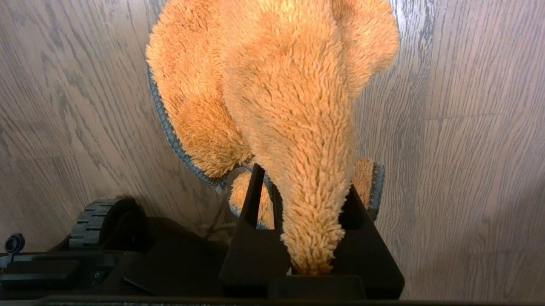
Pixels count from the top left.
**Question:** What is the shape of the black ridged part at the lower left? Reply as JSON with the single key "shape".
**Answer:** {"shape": "round, like a wheel or knob"}

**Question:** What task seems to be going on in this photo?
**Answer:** A gripper seems to be picking up or laying down a fluffy cloth on a wood-grain surface.

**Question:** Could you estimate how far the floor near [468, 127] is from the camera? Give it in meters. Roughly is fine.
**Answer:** 0.44 m

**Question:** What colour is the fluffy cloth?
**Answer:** Orange

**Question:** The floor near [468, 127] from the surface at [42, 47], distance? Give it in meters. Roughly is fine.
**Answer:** 0.70 m

